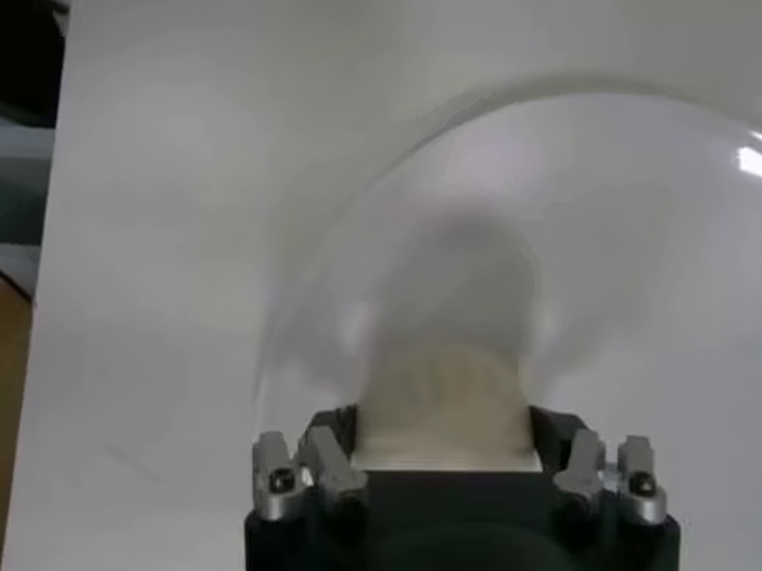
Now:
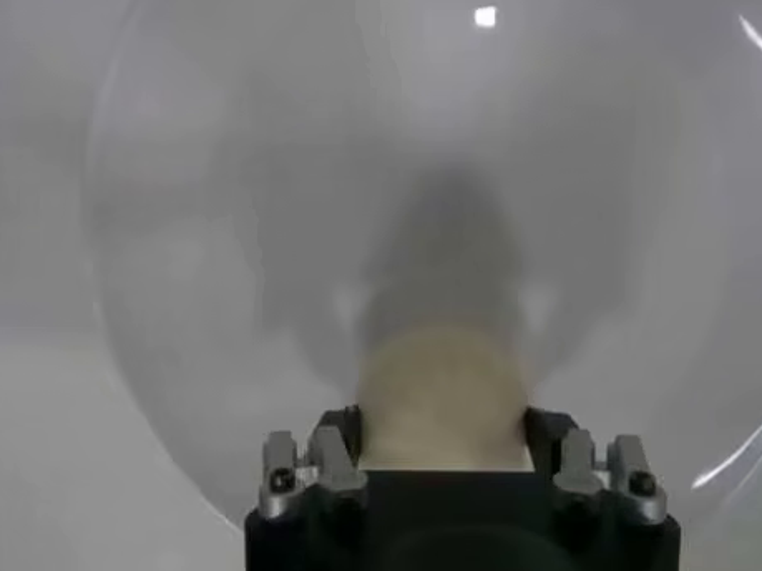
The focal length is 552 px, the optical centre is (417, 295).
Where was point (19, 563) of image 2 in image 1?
out of view
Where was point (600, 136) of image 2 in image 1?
[712, 354]
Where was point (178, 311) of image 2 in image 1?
hidden
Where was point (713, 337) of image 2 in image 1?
out of view
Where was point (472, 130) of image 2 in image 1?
[593, 348]
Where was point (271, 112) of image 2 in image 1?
[413, 335]
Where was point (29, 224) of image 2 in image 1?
[193, 431]
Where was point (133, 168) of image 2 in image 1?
[295, 390]
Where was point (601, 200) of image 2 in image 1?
[716, 413]
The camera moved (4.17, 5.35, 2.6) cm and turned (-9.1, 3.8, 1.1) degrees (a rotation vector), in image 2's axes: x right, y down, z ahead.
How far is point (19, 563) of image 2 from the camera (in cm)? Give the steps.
Same point in image 1: out of view, so can't triangulate
Depth by eye ~ 23.2 cm
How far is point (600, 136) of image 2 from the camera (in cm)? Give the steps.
Same point in image 1: (712, 354)
Lens distortion: small
Corrected for the turn = (712, 354) rotated by (9.1, -3.8, -1.1) degrees = (666, 260)
Shift in y = 260 - 136 = 124 px
Pixels from centre = 260 - 295 = -35 px
Depth = (focal length * move down - pixels from centre * move ahead) / shift = (552 * 5.35 - (-35) * 2.6) / 124 = (2953.2 - (-91)) / 124 = 3044.2 / 124 = 24.5 cm
